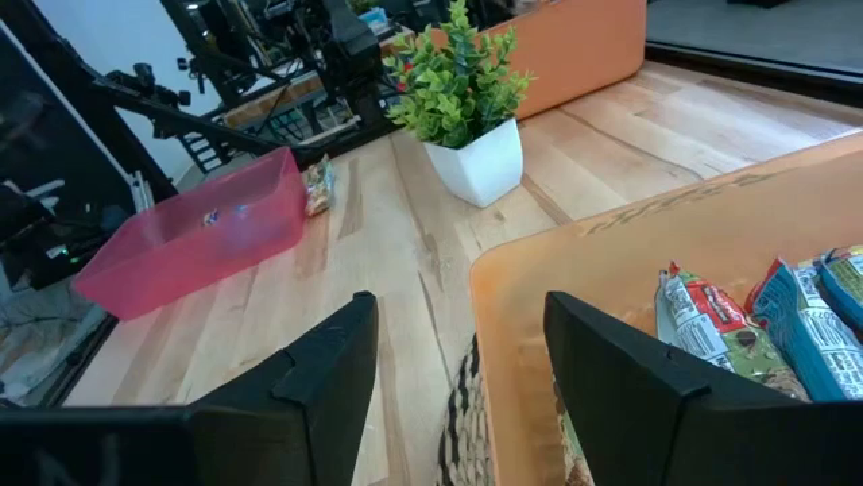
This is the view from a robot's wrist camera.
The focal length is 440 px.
The side of the gripper that the pale orange tray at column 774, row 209 is on is the right.
For alignment with the white pot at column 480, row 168, the direction of travel is right.
Along where the gripper points, the separation between its tips and the pink bin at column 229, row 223 is 35.0cm.
With respect to the gripper tips, the lateral displacement of the pink bin is 22.6cm left.
Depth-wise, along the approach, the white pot lies in front of the fingers by 28.6cm.
Looking down the gripper's axis, the fingertips are behind the pale orange tray by 11.0cm.
